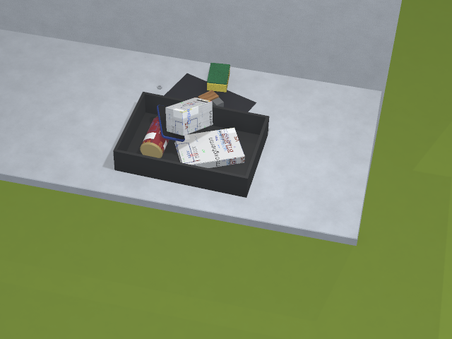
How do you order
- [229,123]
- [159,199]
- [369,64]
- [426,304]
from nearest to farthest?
[159,199]
[229,123]
[369,64]
[426,304]

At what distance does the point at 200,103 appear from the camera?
2.687m

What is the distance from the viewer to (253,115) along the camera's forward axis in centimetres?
275.5

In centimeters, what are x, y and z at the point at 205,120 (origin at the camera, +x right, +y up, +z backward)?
(-5.7, 13.8, -270.3)

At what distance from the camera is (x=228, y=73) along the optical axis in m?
2.944

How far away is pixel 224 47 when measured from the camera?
3250 millimetres

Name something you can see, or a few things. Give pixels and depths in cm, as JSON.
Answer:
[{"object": "box", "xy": [188, 116], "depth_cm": 264.5}, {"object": "sponge", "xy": [218, 77], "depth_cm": 292.8}]

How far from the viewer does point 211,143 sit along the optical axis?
2.736 metres

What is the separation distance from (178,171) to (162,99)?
281mm

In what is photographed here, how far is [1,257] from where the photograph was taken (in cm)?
366.6

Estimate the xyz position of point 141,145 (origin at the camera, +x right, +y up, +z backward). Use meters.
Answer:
(-0.236, 0.068, -2.687)

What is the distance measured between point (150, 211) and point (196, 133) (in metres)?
1.145

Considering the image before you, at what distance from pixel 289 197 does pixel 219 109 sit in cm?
34.5

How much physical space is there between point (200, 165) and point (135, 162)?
0.182 m

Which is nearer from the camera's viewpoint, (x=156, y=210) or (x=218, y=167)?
(x=218, y=167)

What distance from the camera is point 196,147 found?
2720 millimetres

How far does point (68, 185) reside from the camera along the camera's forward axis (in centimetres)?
264.3

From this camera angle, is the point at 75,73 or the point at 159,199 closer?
the point at 159,199
